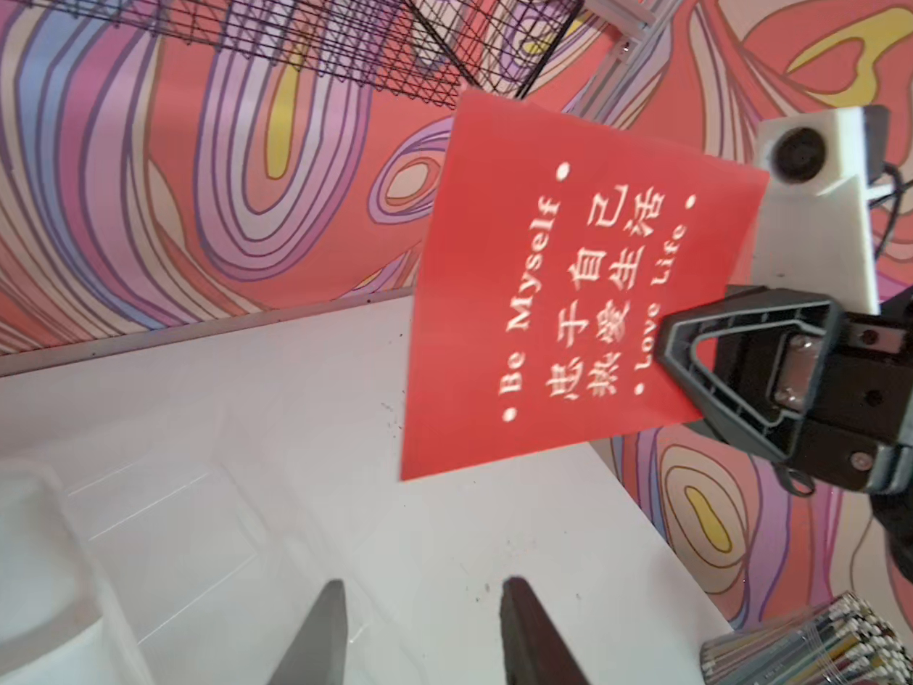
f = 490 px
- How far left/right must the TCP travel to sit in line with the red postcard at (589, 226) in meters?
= 0.050 right
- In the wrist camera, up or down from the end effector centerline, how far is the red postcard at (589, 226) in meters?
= 0.048 up
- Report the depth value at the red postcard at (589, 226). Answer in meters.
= 0.147
